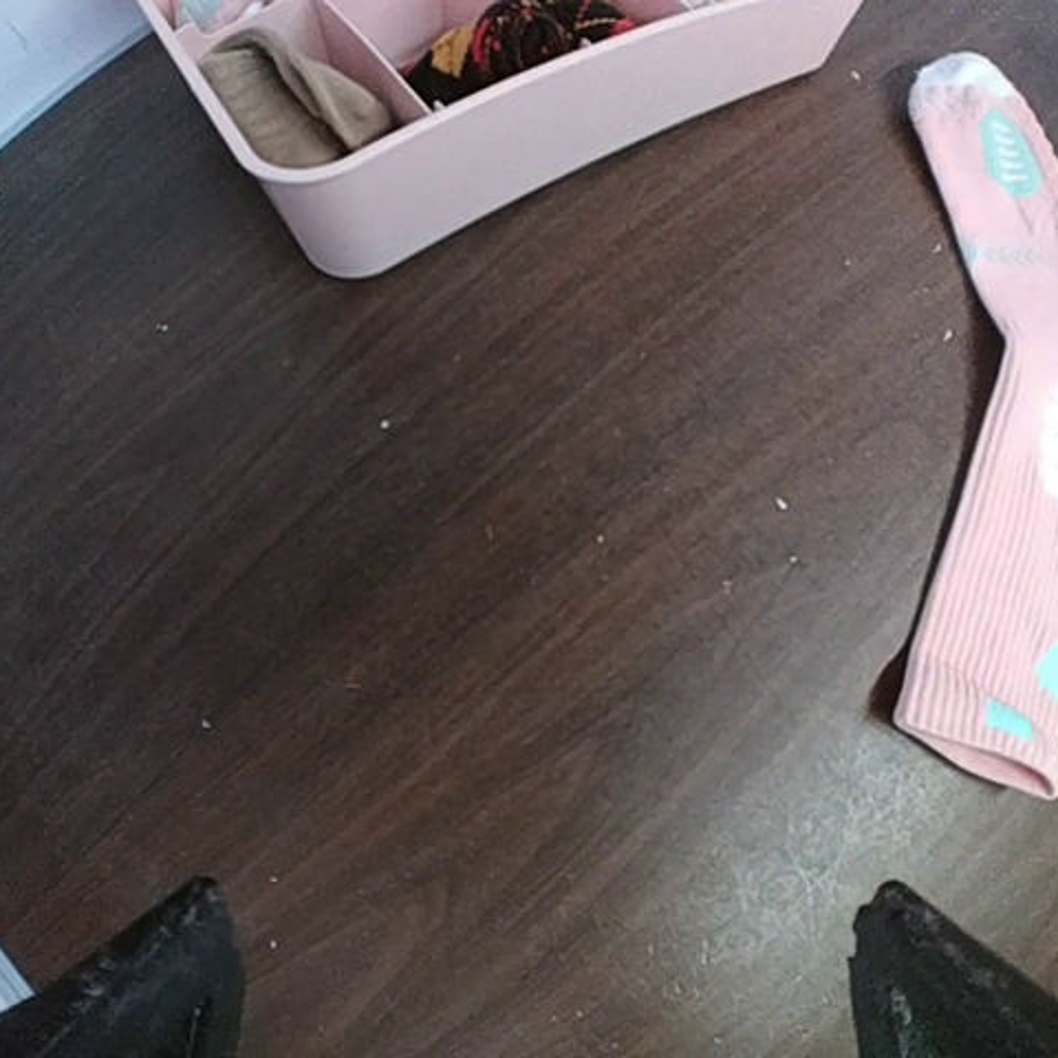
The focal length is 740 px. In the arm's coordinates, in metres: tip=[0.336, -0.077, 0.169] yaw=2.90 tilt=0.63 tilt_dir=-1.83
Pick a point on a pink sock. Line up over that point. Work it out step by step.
Pink sock: pixel (1017, 585)
Spot straight below the gripper: (539, 794)
Error right in the image ≈ 0.196 m
Error up in the image ≈ 0.074 m
Image right, in the arm's axes = (cos(yaw), sin(yaw)) = (cos(2.90), sin(2.90)) = (-0.971, 0.239)
Image up, in the arm's axes = (-sin(yaw), cos(yaw)) = (-0.239, -0.971)
Move = error right * image right + error up * image up = 0.196 * (-0.971, 0.239) + 0.074 * (-0.239, -0.971) = (-0.208, -0.025) m
New position = tip + move = (0.336, -0.077) + (-0.208, -0.025) = (0.128, -0.102) m
Distance to move = sqrt((-0.208)^2 + (-0.025)^2) = 0.209 m
Already lined up (within 0.02 m)? 0.209 >= 0.02, so no
